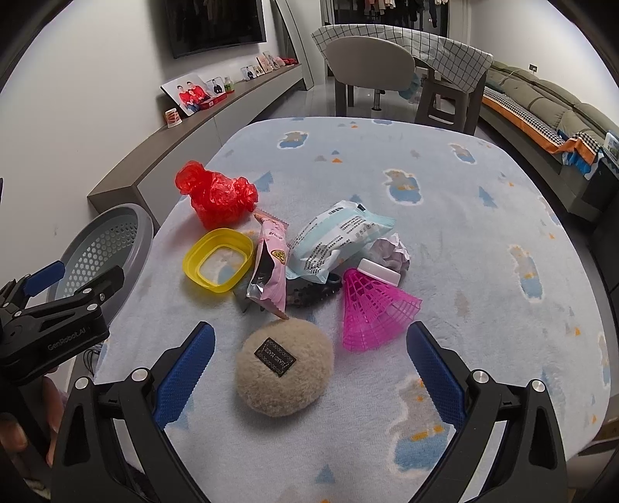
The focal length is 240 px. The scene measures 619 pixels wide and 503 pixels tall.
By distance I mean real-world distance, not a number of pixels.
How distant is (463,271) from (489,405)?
8.16 inches

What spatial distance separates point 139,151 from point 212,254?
0.86m

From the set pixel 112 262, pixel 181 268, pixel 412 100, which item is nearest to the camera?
pixel 181 268

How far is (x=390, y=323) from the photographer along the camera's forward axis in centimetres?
19.3

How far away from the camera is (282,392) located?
0.13 m

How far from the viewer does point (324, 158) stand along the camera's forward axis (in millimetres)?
366

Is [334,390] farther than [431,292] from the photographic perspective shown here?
No

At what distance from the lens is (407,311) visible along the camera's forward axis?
7.38 inches

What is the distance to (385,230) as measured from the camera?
0.21 meters

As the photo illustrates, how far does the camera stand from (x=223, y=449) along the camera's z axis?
0.447 feet

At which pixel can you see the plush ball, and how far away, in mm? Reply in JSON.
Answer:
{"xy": [284, 366], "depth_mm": 141}

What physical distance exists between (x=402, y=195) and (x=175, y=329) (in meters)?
0.32

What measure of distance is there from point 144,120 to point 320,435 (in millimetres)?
1254

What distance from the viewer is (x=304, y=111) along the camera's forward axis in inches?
72.67

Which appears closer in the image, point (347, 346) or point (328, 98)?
point (347, 346)

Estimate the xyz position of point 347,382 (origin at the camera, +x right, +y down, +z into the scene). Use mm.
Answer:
(29, 93, 169)

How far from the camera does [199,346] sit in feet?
0.30

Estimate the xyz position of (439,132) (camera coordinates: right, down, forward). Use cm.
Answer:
(30.6, -31.4, 44.3)
